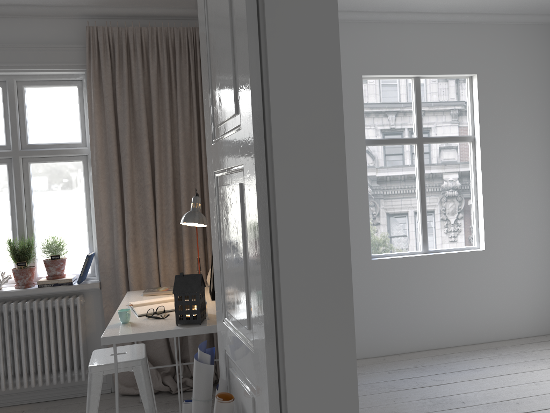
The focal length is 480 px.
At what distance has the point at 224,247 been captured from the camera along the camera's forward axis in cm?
182

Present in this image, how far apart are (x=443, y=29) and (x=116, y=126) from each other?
109 inches

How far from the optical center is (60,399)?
3.42 metres

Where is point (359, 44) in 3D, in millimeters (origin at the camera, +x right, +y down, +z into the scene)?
(680, -1292, 3854)

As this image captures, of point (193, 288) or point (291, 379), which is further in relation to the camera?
point (193, 288)

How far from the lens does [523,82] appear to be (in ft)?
13.6

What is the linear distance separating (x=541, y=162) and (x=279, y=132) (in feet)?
11.9

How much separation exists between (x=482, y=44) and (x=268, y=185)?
11.3 feet

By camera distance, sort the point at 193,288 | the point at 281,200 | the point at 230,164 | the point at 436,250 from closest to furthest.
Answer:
the point at 281,200 < the point at 230,164 < the point at 193,288 < the point at 436,250

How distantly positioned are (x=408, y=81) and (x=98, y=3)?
5.37 metres

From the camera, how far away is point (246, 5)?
1.39 meters

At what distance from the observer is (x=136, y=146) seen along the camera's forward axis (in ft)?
11.3

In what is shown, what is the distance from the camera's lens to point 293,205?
142 cm

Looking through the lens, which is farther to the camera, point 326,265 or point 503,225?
point 503,225

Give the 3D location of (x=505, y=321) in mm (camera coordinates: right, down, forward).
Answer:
(2002, 1012, 4143)

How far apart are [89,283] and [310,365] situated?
243 centimetres

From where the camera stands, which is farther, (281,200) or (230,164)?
(230,164)

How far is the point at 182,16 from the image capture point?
3.56 metres

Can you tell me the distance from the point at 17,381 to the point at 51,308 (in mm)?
537

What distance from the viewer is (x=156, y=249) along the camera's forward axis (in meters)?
3.43

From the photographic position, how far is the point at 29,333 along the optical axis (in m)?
3.29

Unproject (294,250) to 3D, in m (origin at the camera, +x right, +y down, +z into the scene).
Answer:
(0.06, 0.14, 1.43)

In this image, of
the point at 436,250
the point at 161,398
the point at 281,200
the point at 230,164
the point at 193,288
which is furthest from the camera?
the point at 436,250
